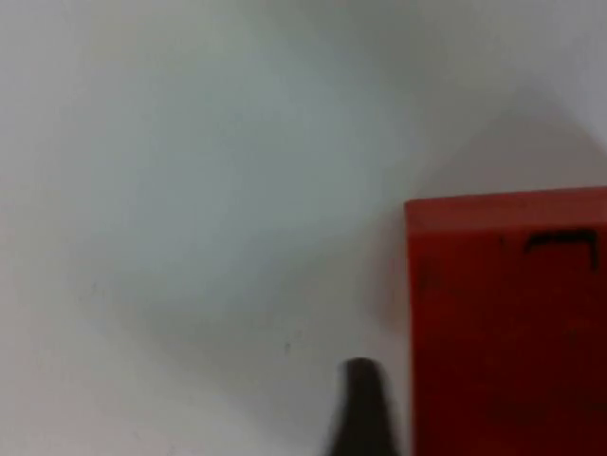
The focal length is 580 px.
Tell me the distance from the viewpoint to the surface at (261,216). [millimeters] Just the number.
144
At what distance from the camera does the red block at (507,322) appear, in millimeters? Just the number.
92
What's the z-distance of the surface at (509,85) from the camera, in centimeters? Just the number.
12.9
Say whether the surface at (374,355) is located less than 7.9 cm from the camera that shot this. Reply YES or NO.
NO
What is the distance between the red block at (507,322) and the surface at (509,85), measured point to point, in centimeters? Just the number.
6.1
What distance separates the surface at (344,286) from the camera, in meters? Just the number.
0.143
